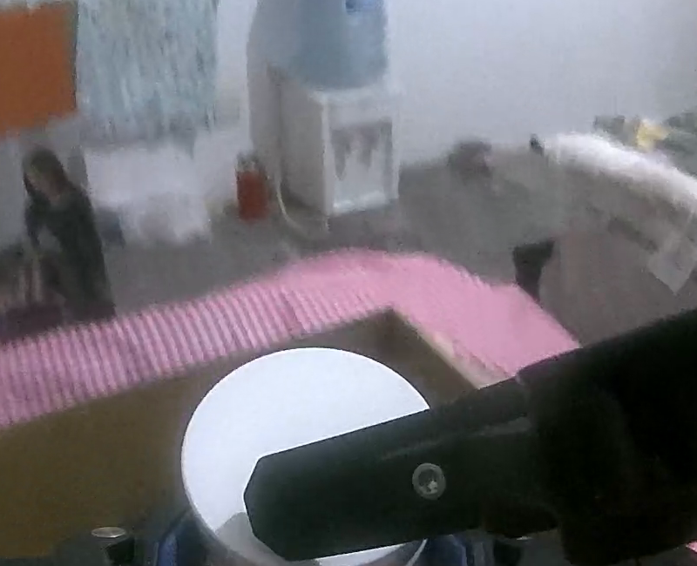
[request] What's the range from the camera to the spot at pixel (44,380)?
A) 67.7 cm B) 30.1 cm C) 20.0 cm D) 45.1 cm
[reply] D) 45.1 cm
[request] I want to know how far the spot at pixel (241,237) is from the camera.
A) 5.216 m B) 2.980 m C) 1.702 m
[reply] C) 1.702 m
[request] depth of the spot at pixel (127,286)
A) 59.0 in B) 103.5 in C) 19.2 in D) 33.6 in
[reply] A) 59.0 in
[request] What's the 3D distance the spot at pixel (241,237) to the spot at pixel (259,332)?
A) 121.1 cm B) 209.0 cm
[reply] A) 121.1 cm
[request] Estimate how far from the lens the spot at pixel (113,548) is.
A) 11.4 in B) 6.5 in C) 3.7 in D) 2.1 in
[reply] C) 3.7 in
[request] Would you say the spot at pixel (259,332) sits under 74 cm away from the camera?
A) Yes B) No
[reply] A) Yes
